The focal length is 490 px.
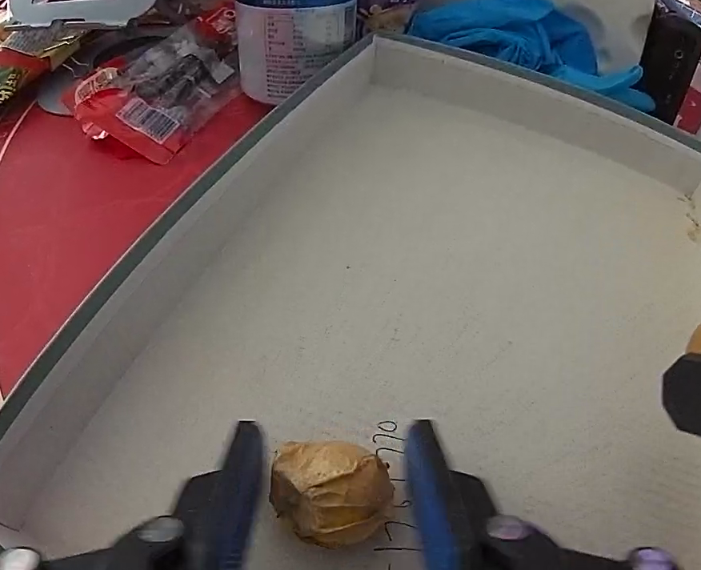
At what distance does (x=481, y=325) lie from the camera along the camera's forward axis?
0.16 metres

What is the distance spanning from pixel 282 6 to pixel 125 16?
0.304 ft

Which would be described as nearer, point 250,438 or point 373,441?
point 250,438

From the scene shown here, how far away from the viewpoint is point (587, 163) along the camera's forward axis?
0.784ft

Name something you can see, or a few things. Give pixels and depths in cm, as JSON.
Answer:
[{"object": "shallow grey tray", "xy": [153, 278], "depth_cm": 14.7}, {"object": "papery tan husk fruit", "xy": [333, 492], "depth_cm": 10.0}]

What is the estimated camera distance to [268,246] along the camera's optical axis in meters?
0.18

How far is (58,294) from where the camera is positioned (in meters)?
0.17

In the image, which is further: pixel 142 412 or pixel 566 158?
pixel 566 158

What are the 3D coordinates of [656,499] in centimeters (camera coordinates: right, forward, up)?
(9.8, 12.3, -6.6)

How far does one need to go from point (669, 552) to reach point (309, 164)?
208 millimetres

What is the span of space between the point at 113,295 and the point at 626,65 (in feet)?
1.04

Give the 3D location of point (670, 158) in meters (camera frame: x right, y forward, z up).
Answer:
(0.176, 0.223, 0.072)

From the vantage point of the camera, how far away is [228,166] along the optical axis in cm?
17.1

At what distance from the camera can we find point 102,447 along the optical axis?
0.413 feet

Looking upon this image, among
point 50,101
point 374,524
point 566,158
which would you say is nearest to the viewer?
point 374,524

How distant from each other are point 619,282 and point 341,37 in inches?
6.97

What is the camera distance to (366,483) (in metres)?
0.10

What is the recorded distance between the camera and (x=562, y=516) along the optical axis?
120 mm
